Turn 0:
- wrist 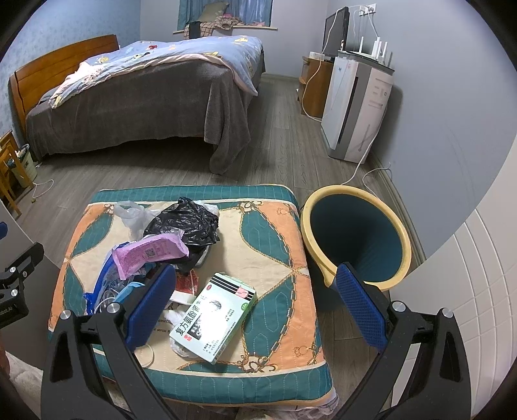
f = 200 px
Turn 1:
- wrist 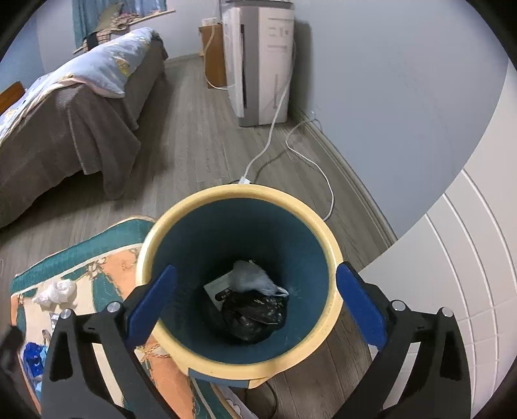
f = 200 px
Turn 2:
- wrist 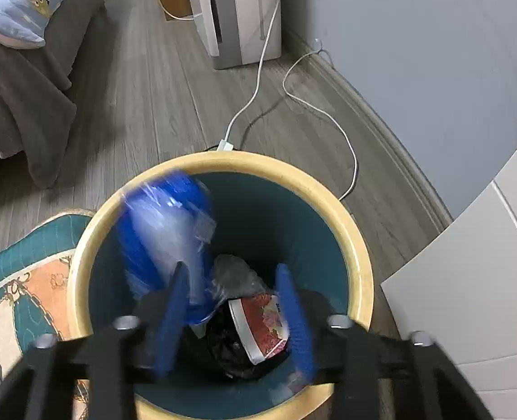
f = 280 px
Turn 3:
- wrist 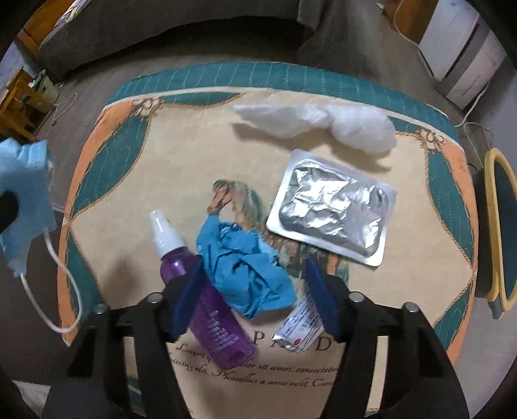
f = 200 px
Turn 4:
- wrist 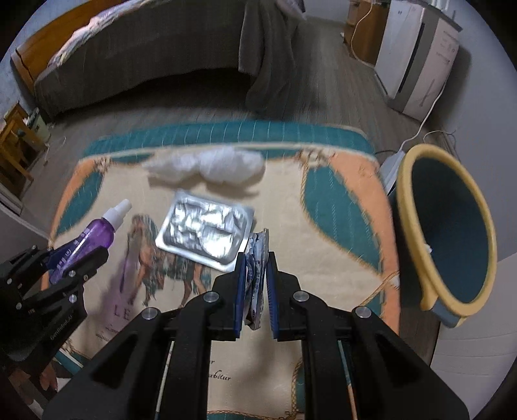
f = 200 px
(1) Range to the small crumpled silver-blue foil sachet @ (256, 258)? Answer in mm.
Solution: ~113 mm.
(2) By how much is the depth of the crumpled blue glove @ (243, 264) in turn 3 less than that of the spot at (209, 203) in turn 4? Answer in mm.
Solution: 94 mm.
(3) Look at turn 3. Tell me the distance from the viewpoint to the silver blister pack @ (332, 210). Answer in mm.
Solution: ~135 mm.
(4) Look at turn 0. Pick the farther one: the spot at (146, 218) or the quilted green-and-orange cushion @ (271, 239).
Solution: The quilted green-and-orange cushion @ (271, 239).
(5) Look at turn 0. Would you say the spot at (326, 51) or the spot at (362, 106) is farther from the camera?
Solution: The spot at (326, 51).
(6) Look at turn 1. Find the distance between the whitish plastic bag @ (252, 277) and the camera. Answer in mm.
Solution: ~390 mm.
